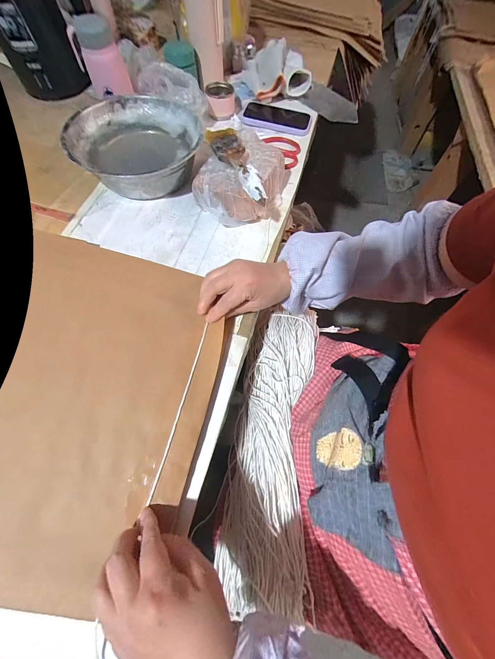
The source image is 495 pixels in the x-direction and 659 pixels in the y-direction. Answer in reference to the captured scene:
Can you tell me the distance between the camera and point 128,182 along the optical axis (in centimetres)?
41.6

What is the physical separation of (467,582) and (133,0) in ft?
4.692

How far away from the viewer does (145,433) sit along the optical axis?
276 mm

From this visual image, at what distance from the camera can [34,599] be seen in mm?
216

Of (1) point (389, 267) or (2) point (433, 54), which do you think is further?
(2) point (433, 54)

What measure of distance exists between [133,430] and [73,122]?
1.782ft

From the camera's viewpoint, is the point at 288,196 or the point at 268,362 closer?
the point at 268,362

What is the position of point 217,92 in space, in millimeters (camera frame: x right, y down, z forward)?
(-69, -546, 576)

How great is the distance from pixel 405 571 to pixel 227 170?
1.753 ft

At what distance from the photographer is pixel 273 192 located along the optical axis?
18.40 inches

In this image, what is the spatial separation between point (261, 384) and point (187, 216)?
326mm

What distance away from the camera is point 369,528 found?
231 millimetres

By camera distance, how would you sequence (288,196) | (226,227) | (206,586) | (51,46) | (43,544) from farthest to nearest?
(51,46) > (288,196) > (226,227) > (43,544) > (206,586)

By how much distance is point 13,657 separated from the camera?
223mm

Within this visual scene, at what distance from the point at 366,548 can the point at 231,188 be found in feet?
1.594

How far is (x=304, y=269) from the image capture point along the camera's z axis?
0.304 m

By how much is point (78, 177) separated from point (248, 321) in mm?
441

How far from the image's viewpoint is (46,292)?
323mm

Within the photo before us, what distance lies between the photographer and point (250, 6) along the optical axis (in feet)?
2.234

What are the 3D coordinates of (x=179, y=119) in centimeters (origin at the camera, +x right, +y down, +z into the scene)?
(-12.9, -40.2, 47.8)

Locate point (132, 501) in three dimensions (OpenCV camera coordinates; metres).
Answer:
(-0.117, 0.175, 0.255)

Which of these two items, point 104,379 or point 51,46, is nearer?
point 104,379

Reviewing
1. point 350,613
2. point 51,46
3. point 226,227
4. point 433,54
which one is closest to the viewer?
point 350,613
